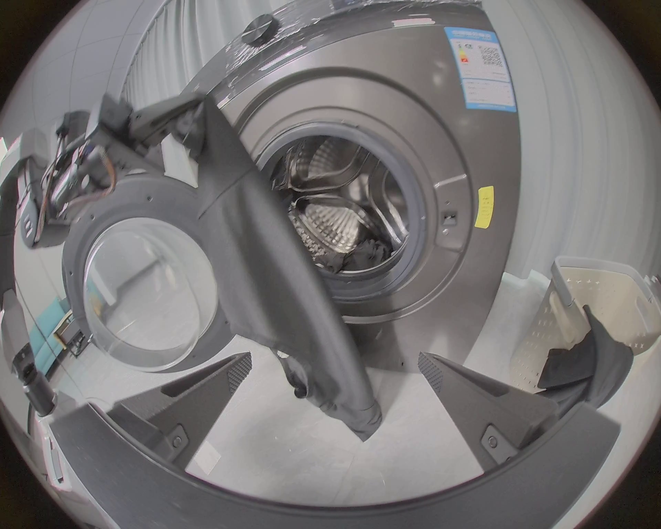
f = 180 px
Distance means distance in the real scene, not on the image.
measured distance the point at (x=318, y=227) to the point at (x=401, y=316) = 43.8 cm
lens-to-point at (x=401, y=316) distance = 33.7 cm
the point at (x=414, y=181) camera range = 20.7 cm
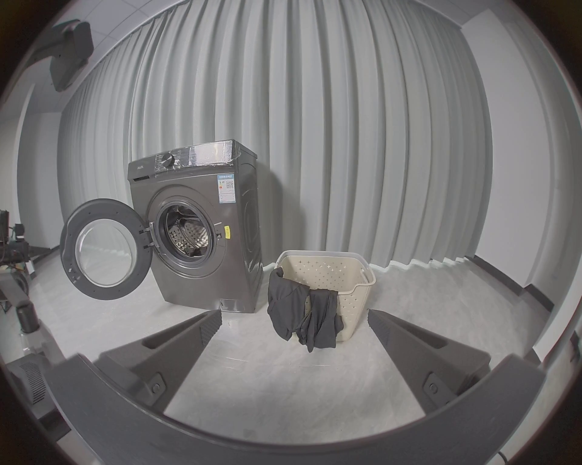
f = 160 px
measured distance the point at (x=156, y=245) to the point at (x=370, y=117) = 149.4 cm
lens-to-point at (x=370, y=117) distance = 83.9 cm
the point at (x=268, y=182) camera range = 107.8 cm
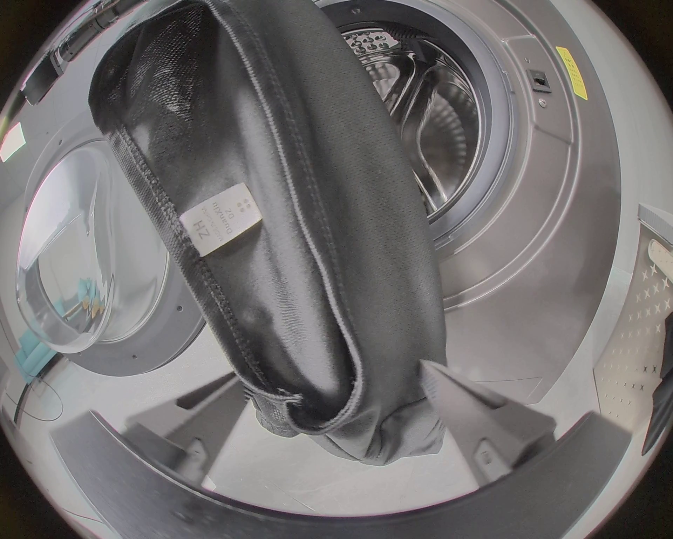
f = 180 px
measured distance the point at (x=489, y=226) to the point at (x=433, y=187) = 29.9 cm
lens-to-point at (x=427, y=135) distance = 33.4 cm
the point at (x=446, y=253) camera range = 16.5 cm
